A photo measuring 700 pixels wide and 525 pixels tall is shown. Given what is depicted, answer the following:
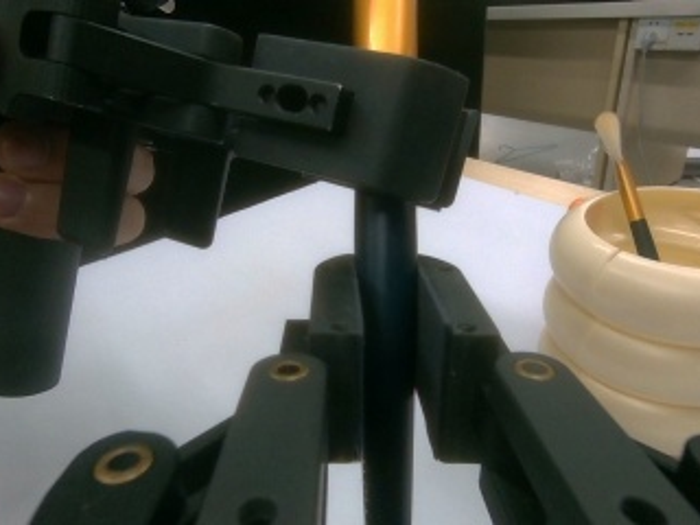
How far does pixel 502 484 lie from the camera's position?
0.227 feet

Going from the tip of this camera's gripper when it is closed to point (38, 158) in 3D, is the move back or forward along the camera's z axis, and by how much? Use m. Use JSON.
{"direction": "forward", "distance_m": 0.030}

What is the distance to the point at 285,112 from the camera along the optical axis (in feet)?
0.22

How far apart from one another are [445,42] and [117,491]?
1.28 metres

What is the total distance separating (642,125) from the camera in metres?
1.44

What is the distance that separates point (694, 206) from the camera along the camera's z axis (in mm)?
240

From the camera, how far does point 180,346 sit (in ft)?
1.07

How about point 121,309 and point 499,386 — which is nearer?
point 499,386

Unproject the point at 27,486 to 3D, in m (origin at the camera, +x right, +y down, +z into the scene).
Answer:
(-0.167, 0.116, 0.239)

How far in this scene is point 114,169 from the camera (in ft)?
0.42

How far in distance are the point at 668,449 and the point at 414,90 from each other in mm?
224

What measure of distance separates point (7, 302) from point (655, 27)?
5.313 ft

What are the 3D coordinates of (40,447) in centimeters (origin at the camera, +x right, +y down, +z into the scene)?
(-17.3, 10.3, 26.0)

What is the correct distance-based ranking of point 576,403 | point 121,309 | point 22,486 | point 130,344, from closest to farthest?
point 576,403
point 22,486
point 130,344
point 121,309

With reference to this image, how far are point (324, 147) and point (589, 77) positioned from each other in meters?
1.71

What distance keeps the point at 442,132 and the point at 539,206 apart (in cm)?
42.5

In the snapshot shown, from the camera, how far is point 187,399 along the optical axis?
282 millimetres

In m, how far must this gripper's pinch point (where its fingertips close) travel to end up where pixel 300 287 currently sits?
0.27

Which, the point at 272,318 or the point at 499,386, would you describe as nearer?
the point at 499,386

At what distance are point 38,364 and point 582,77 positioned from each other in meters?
1.71

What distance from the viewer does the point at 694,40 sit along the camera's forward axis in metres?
1.25

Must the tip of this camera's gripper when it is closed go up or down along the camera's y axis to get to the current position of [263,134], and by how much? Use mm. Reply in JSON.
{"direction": "up", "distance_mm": 31}

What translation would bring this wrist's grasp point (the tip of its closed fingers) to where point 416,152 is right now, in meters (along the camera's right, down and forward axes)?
(0.003, -0.022, -0.046)

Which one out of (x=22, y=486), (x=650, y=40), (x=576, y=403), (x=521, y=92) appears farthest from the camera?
(x=521, y=92)

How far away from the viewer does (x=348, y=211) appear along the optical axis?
19.10 inches

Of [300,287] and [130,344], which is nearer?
[130,344]

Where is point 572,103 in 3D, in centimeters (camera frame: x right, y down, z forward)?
(72.9, -52.2, 157.3)
